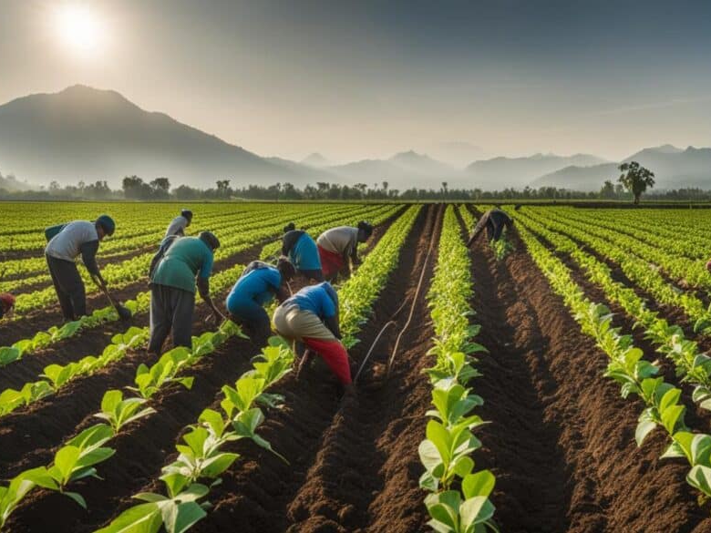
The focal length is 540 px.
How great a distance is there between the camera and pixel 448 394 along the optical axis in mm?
4183

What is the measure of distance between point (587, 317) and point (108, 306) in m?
8.39

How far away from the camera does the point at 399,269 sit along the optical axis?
16.2m

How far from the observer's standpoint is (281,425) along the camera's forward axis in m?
5.01

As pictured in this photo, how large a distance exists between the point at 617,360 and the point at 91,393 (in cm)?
564

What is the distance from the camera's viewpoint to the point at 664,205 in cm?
6397

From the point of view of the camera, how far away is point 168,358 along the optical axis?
5886 mm

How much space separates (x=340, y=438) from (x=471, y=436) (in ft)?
5.82

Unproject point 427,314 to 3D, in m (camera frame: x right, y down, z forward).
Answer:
(1.34, 0.90, 10.01)

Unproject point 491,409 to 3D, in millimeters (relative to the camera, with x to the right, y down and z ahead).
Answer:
(1385, 1453, 5415)

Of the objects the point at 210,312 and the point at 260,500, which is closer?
the point at 260,500

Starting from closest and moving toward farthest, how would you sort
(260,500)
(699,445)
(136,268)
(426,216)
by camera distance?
(699,445) → (260,500) → (136,268) → (426,216)

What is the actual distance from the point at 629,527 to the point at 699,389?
1922mm

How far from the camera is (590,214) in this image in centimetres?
4112

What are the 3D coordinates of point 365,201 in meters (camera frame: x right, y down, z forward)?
(1.49, -9.46, 79.49)

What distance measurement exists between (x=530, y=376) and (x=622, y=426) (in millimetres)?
2203

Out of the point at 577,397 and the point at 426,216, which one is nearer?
the point at 577,397

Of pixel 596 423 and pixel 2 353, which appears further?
pixel 2 353

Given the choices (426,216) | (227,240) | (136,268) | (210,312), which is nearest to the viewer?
(210,312)

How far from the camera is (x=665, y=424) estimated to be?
3.78 metres

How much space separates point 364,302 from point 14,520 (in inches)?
242

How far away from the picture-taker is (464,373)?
17.1 feet

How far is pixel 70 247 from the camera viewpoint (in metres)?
8.88
